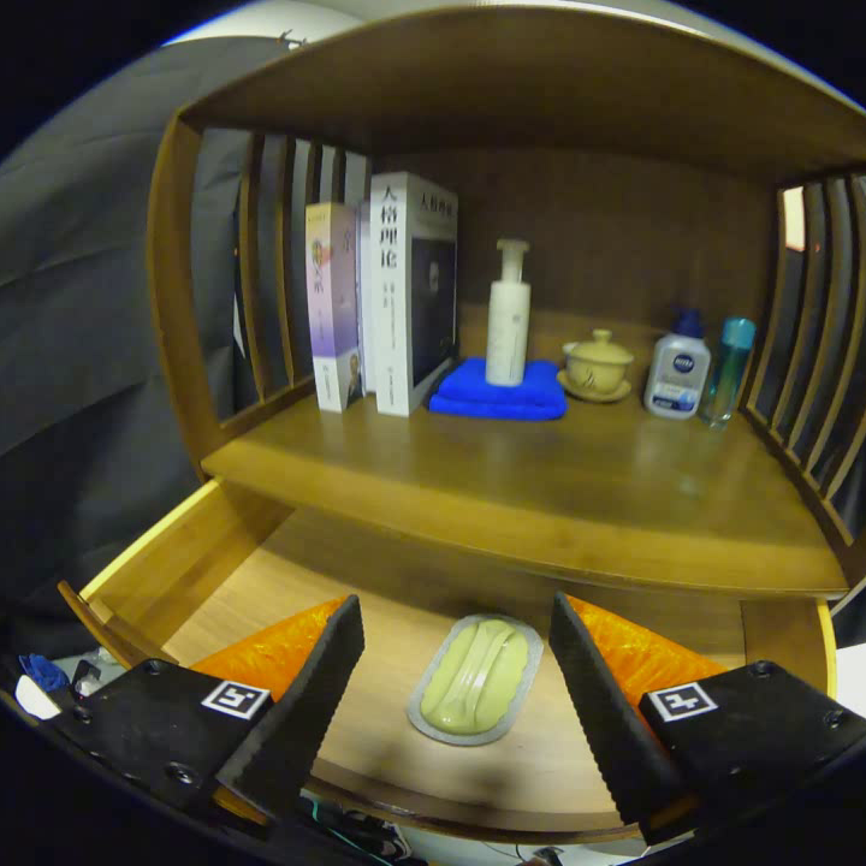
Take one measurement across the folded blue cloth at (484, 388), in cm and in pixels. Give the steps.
Actual size ≈ 12.4 cm
Opposite edges: (437, 388), (562, 390)
Size in pixels = √((562 − 437)² + (390 − 388)²) = 125 px
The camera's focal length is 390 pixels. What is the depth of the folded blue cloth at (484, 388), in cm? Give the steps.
Distance = focal length × actual size ÷ size in pixels = 390 × 12.4 ÷ 125 = 38.7 cm
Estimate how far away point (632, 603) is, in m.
0.297
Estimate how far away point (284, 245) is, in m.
0.310
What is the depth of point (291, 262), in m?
0.341
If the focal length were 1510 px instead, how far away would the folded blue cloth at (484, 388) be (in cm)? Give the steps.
Distance = focal length × actual size ÷ size in pixels = 1510 × 12.4 ÷ 125 = 149.8 cm
